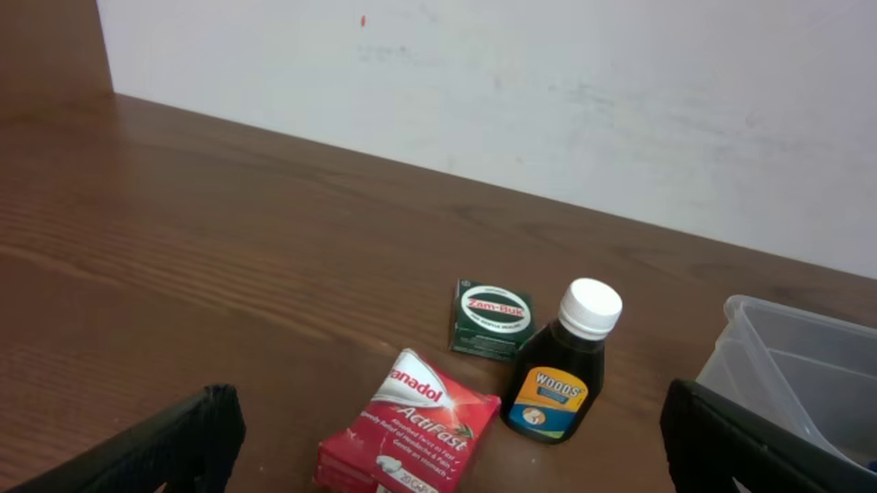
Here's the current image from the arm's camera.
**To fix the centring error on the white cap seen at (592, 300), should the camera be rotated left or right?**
right

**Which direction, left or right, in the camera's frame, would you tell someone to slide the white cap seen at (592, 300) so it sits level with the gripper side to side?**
left

